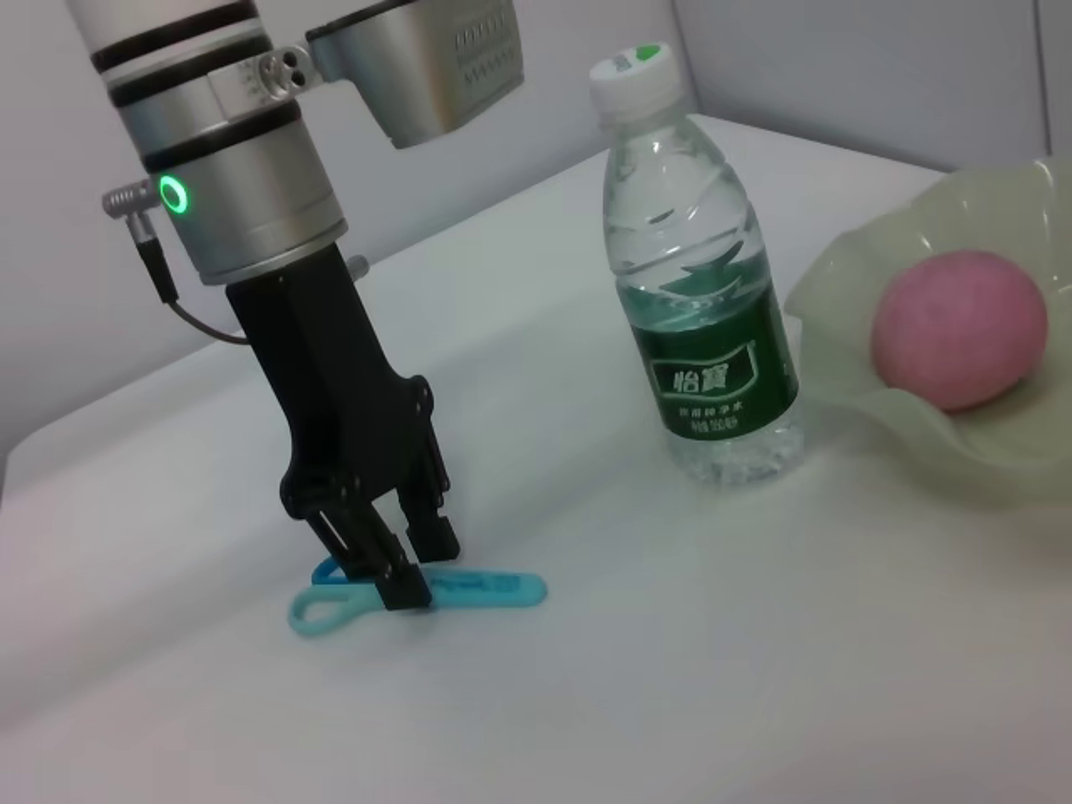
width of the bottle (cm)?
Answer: 5.8
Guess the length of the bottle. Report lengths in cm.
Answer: 17.4
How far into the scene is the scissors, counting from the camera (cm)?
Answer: 41.9
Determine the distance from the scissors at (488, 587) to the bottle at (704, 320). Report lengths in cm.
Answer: 14.1
